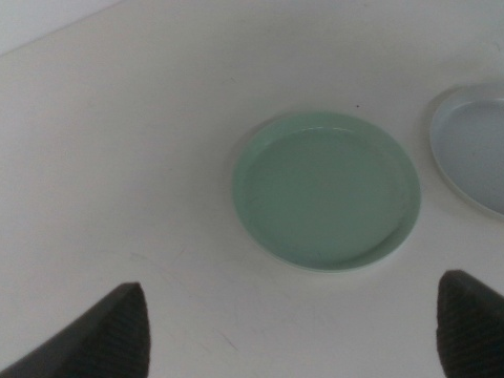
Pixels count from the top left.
Before the grasp: does the pale mint green bowl fit within a 0.087 m grip aperture? Yes or no?
Answer:
No
Tell me the distance from the viewpoint to the pale mint green bowl. Give it in m. Round it.
Answer:
0.46 m
